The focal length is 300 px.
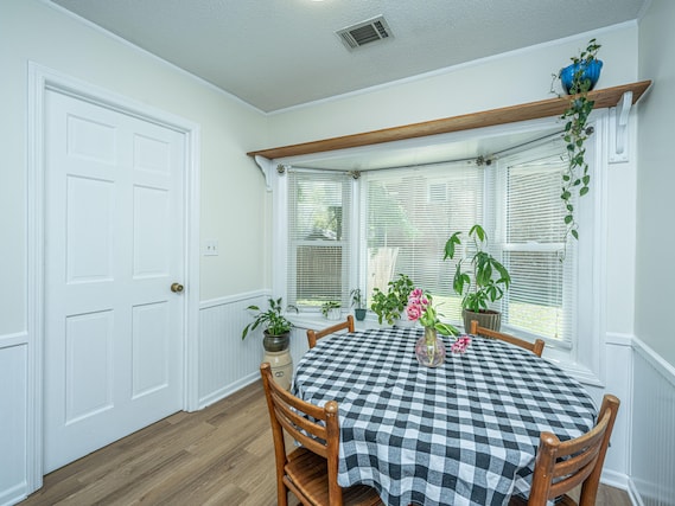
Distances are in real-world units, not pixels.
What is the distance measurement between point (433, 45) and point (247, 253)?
6.99 ft

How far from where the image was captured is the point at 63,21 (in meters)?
1.70

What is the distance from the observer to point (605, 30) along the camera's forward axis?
1645 mm

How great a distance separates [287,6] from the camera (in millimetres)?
1601

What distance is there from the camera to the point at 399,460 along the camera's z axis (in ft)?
2.70

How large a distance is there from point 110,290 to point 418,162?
2438 millimetres

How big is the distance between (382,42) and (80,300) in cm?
238

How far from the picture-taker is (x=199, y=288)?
93.5 inches

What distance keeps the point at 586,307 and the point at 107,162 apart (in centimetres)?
302

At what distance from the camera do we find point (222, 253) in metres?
2.56

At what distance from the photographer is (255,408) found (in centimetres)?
243

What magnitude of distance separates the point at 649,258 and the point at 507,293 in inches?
36.5

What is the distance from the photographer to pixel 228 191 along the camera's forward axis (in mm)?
2604

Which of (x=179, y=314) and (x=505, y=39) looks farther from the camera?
(x=179, y=314)

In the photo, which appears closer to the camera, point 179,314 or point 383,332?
point 383,332

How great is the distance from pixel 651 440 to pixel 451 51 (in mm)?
2362

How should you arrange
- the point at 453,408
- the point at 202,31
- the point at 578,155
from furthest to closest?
1. the point at 202,31
2. the point at 578,155
3. the point at 453,408

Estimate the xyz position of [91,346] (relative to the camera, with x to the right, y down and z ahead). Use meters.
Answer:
(-1.48, 0.57, 1.91)

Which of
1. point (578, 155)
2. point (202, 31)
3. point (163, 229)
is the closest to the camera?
point (578, 155)

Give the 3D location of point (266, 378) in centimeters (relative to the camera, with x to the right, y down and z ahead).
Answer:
(-25, 46, 111)

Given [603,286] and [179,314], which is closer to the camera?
[603,286]

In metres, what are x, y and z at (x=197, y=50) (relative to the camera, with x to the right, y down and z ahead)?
(-0.90, -1.32, 2.01)

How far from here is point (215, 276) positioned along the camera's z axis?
251 centimetres
